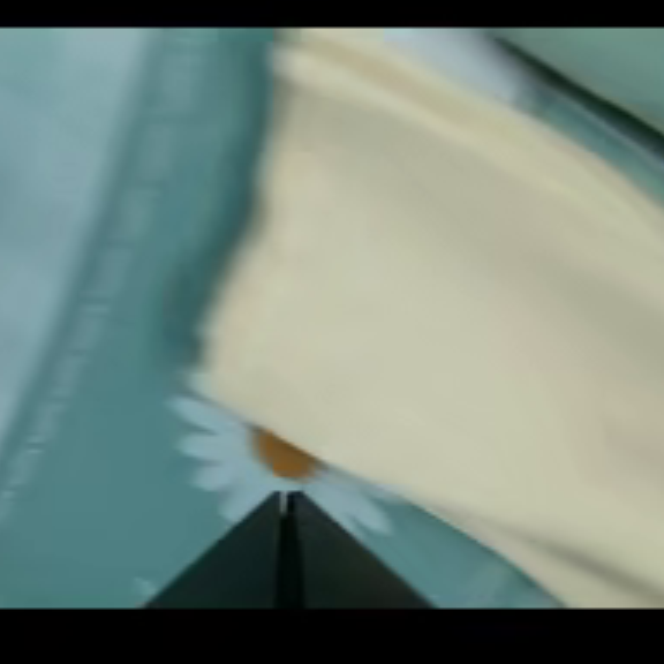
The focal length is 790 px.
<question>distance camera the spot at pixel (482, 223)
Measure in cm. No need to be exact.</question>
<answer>38 centimeters</answer>
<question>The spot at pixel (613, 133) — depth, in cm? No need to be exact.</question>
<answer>38 centimeters</answer>
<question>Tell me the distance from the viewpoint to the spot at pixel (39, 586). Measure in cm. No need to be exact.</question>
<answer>47 centimeters</answer>
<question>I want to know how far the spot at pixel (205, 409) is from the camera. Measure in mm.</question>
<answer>422 millimeters</answer>
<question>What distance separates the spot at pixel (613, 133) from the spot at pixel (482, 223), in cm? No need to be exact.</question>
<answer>7 centimeters</answer>
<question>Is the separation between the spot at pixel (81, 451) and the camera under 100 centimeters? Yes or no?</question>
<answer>Yes</answer>
